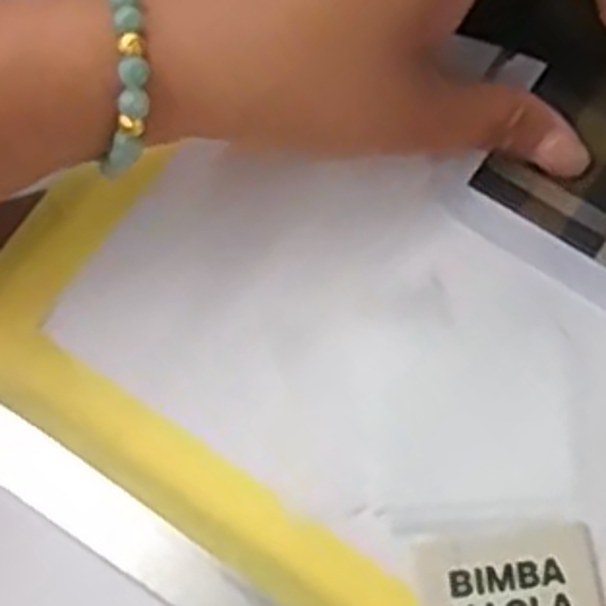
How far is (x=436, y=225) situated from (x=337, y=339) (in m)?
0.045

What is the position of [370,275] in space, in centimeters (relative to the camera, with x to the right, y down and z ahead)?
(2.0, -0.8, 34.3)

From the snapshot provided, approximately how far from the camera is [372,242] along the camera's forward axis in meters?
0.346

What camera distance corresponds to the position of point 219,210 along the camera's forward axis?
1.149 feet

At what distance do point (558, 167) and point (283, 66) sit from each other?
9.0cm

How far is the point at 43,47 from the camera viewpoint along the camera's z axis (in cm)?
29.7

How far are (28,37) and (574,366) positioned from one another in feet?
0.553

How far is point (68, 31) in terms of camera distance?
0.299 m

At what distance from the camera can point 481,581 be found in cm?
30.8

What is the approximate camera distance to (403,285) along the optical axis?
34.0cm

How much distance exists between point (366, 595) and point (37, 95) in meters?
0.157

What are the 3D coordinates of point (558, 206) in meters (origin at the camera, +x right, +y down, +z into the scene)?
(0.076, -0.028, 0.343)

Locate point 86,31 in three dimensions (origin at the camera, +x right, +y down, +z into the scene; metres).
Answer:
(-0.054, -0.067, 0.300)

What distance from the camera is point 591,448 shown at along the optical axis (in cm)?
31.6

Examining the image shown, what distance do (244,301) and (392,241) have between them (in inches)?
1.85

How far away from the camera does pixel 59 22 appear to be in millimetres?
299

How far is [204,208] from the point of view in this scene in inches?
13.81

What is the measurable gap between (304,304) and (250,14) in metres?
0.084
